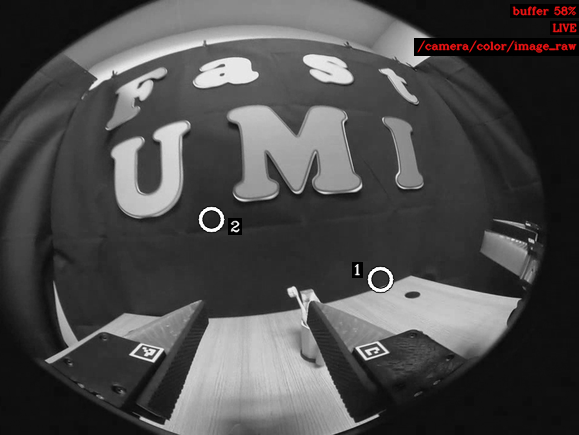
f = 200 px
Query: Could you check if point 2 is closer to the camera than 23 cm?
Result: No.
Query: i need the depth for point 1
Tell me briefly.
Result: Depth: 62.7 cm.
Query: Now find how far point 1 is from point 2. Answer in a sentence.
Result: They're about 62.7 cm apart.
